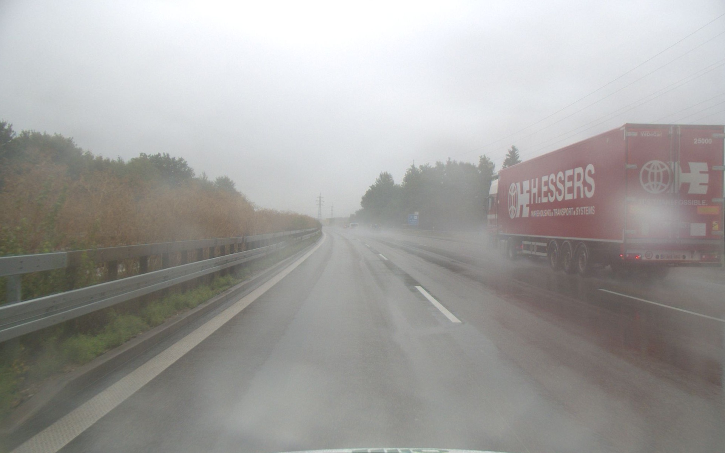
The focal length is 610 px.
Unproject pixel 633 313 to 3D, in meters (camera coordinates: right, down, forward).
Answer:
(6.41, 2.09, 14.73)

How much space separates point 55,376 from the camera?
19.1 ft

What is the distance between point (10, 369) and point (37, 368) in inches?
23.1

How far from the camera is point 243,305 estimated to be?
460 inches

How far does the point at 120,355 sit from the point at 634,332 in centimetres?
1197

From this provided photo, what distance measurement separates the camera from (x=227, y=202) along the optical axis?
19.2 m

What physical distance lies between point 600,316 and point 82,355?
12.1 metres

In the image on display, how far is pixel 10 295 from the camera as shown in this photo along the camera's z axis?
6351 mm

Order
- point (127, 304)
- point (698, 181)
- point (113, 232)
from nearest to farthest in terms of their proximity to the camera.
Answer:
1. point (127, 304)
2. point (113, 232)
3. point (698, 181)

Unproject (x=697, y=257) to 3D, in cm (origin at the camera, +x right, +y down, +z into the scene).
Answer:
(798, 79, 1477)

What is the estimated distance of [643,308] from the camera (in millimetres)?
13214

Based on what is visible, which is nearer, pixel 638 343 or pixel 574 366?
pixel 574 366

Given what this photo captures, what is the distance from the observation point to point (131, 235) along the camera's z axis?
35.6ft

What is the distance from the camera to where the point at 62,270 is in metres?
7.44

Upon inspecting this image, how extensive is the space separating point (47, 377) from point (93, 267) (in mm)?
1975

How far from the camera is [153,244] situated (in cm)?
1216

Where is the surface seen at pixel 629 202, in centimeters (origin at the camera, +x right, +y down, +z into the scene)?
(665, -49, 1554)

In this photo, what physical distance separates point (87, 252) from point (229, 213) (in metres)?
11.7

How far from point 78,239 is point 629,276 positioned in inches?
478

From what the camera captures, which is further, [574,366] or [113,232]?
[113,232]

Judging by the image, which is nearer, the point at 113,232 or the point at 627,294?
the point at 113,232

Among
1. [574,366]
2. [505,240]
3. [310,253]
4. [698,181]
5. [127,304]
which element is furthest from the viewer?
[310,253]

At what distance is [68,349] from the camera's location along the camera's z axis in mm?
6572
